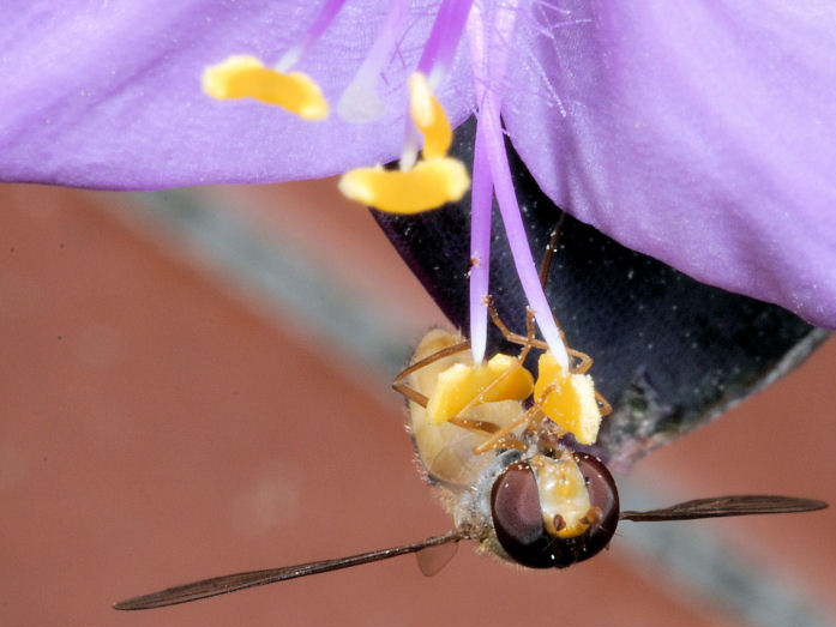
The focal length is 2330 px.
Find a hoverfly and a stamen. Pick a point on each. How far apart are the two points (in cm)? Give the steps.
Hoverfly: at (503, 463), depth ≈ 4.9 cm
Stamen: at (480, 251), depth ≈ 4.4 cm
Offset in the image plane ≈ 0.4 cm
Depth offset = 4.9 - 4.4 = 0.5 cm
Distance = sqrt(offset in the image plane^2 + depth offset^2) = sqrt(0.4^2 + 0.5^2) = 0.6 cm
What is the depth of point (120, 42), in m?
0.04
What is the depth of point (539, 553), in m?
0.05
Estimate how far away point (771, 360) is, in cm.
4.7
